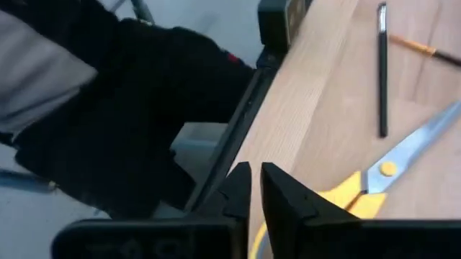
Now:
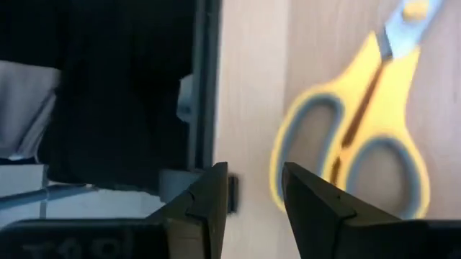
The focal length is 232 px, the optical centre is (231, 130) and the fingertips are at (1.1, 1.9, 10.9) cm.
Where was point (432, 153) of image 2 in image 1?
out of view
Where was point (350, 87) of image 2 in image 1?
[337, 199]
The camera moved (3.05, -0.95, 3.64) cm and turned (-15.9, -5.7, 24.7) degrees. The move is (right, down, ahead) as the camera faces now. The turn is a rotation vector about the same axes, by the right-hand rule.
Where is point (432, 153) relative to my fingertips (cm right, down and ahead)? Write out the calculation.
Same point in image 1: out of view, so can't triangulate
Estimated depth: about 10.3 cm
Right of the camera: about 9.1 cm
Down from the camera: about 1.1 cm
From the fingertips = (right, down, depth) - fingertips = (9.1, 1.1, 10.3) - (1.1, 1.9, 10.9) = (8.0, -0.8, -0.6) cm
If I closed now, would that point be between the fingertips? no
